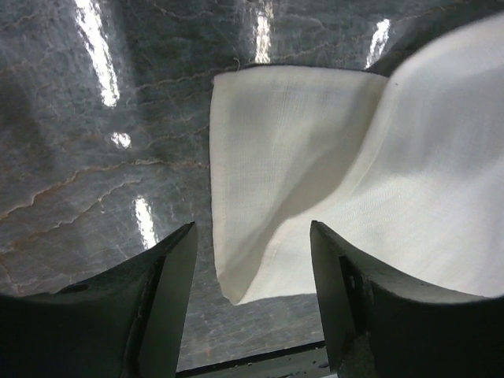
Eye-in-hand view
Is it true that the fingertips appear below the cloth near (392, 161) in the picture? yes
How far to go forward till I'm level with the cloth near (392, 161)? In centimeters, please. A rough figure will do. about 4 centimeters
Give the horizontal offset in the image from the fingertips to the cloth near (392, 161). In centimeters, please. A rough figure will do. right: 8 centimeters
